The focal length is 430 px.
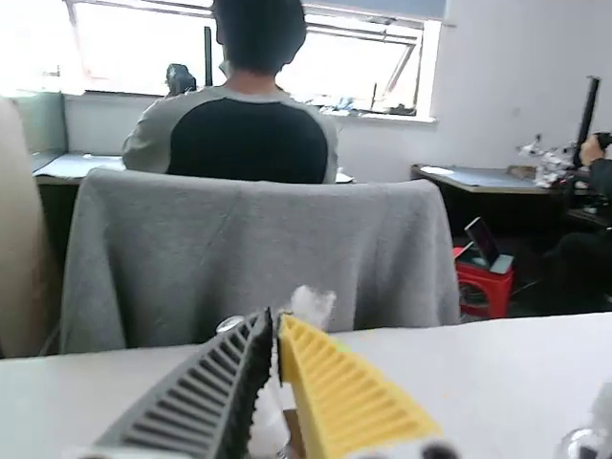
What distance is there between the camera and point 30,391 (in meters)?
0.48

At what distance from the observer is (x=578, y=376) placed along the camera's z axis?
53.8 cm

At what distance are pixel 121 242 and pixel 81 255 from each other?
63mm

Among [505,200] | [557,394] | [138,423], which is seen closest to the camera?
[138,423]

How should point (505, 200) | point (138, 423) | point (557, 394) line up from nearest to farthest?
point (138, 423)
point (557, 394)
point (505, 200)

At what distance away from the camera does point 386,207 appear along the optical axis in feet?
2.06

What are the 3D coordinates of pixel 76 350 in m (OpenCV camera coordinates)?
(-0.321, 0.166, 0.600)

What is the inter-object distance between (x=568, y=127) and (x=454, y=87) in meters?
0.82

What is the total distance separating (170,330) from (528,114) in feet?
9.16

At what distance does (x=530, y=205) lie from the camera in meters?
2.39

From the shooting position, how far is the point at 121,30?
2399 mm

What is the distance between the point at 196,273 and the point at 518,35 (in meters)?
2.75

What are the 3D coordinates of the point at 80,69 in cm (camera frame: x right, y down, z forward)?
(-127.2, -89.9, 241.9)

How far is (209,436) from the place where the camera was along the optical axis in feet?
0.27

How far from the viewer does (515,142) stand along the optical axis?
278.1 cm

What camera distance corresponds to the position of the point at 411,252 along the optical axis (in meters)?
0.66

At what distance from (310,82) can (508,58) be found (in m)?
1.21

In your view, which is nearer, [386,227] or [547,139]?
[386,227]

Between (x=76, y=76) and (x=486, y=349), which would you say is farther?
(x=76, y=76)

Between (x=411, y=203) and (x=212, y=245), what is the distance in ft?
0.97

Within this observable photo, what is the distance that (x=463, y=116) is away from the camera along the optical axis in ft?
8.83

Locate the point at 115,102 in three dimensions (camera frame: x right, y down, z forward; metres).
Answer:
(-1.075, -0.709, 2.410)

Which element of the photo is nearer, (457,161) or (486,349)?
(486,349)
